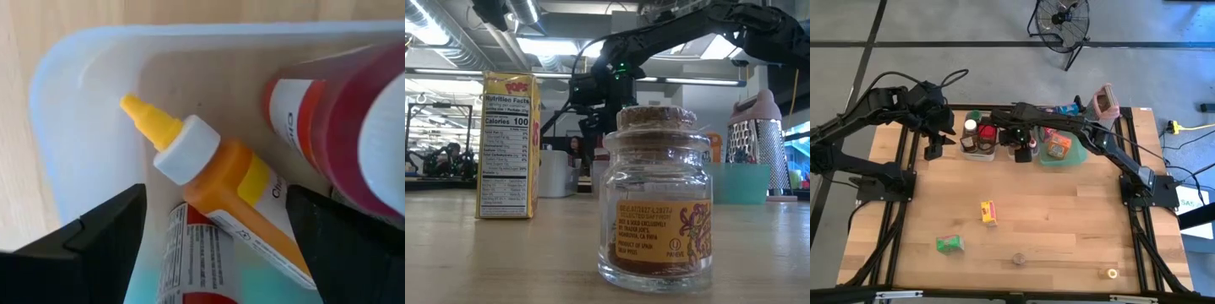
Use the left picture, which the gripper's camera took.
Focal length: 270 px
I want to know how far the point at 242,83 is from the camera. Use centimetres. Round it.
12cm

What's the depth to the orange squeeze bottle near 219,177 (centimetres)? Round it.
10cm

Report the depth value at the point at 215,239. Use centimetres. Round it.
11cm

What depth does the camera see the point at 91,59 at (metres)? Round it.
0.12m

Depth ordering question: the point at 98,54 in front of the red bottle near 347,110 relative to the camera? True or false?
false

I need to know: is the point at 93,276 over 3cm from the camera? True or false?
true

